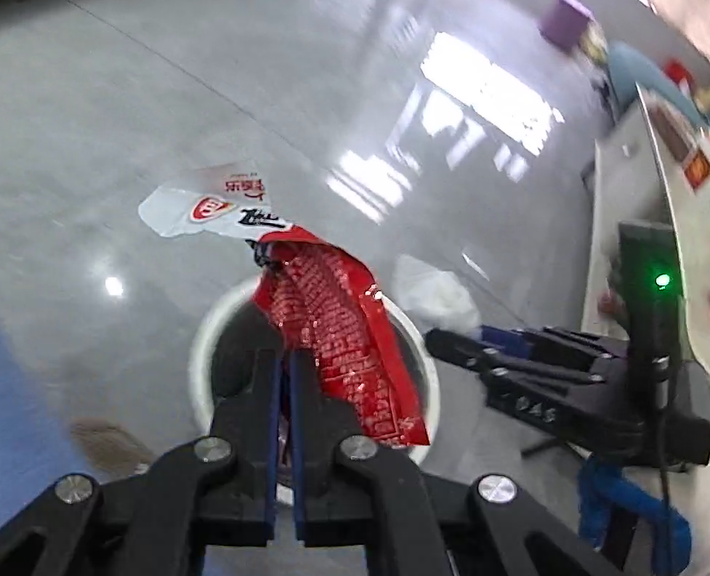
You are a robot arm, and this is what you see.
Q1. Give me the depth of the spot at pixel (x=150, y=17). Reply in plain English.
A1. The camera sees the spot at pixel (x=150, y=17) at a depth of 109.6 centimetres.

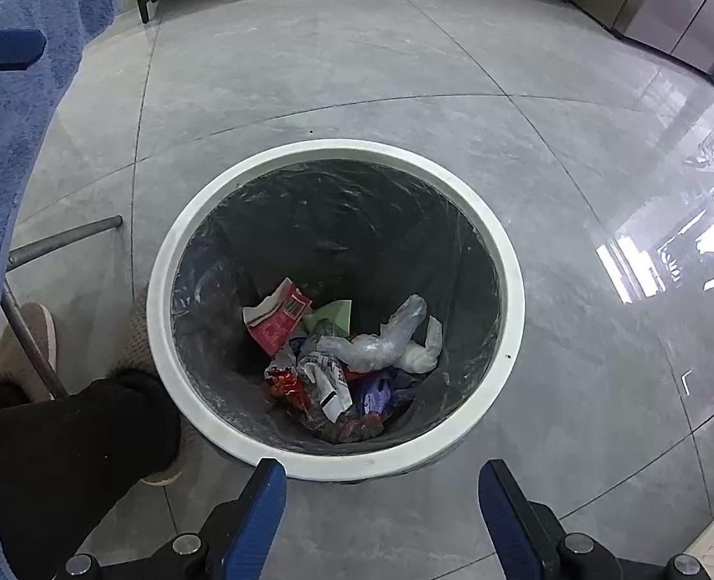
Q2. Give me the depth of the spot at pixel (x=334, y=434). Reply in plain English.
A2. The camera sees the spot at pixel (x=334, y=434) at a depth of 32.2 centimetres.

